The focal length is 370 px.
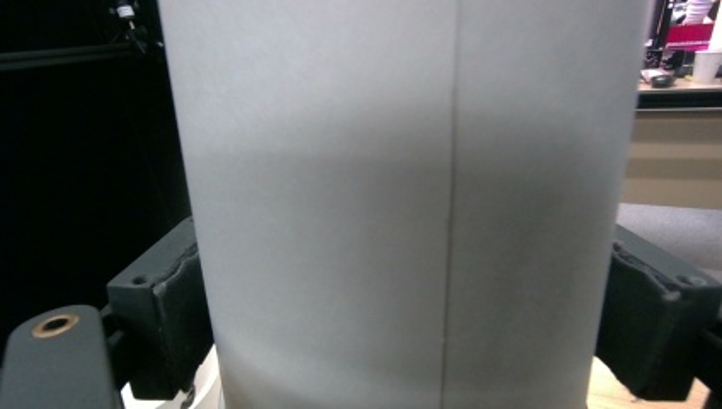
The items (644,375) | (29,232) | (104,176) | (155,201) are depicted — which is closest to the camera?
(644,375)

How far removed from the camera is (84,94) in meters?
1.084

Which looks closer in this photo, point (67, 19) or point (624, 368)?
point (624, 368)

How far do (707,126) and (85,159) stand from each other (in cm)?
197.7

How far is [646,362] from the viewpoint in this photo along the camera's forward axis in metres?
0.068

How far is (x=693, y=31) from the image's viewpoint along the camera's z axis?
1.408m

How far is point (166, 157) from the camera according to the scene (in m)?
1.331

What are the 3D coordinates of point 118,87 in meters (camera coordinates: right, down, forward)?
(-0.775, -0.374, 1.180)

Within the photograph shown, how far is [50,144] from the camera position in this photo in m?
1.021

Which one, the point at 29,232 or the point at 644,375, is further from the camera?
the point at 29,232

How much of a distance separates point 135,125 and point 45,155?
294 millimetres

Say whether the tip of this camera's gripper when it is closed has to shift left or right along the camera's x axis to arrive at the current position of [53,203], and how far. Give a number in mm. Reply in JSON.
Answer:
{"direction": "left", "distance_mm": 883}

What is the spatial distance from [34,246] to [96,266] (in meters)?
0.197

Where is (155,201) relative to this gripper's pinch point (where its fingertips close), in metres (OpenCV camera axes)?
(-0.766, -0.015, 1.257)

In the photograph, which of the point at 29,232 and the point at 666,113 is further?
the point at 666,113

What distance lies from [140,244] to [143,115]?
457mm

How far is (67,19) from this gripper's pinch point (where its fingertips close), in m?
1.360

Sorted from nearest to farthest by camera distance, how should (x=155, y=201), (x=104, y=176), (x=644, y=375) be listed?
(x=644, y=375) < (x=104, y=176) < (x=155, y=201)

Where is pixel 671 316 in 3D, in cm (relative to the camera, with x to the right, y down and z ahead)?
(5.4, 1.9, 6.4)

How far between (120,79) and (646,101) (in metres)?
1.521

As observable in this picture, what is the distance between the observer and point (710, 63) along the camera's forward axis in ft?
3.925

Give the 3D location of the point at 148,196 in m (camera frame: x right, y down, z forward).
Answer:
(-0.768, -0.026, 1.344)

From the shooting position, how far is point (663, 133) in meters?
1.248

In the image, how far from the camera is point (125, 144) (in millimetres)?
1233

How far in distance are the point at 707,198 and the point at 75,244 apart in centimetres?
209.8

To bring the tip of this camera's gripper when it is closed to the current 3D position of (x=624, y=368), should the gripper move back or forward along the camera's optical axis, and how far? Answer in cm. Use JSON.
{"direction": "back", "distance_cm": 4.0}

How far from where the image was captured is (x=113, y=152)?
3.939ft
